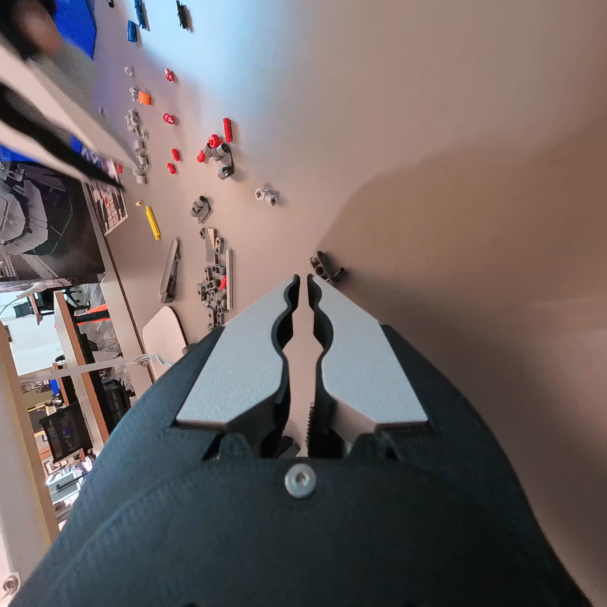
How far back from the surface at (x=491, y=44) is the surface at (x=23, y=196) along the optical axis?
36.6 cm

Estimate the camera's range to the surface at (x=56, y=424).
233.2 cm

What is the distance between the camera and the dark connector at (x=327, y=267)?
15.3 cm

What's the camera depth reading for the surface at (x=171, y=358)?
36.9 cm

